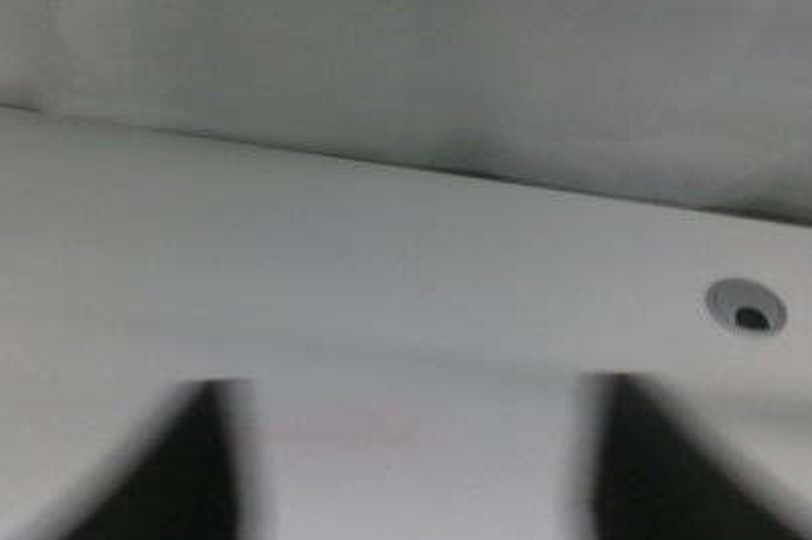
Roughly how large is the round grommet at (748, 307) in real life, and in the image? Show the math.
Real span: about 5.6 cm
Endpoints: (709, 307), (784, 307)
Span in pixels = 784 - 709 = 75 px
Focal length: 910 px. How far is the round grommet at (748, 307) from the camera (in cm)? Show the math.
Distance = focal length * real span / span in pixels = 910 * 5.6 / 75 = 67.9 cm
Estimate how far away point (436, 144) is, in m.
0.764
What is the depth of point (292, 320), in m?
0.635
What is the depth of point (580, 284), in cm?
67.9
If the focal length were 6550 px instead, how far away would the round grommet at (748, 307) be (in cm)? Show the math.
Distance = focal length * real span / span in pixels = 6550 * 5.6 / 75 = 489.1 cm
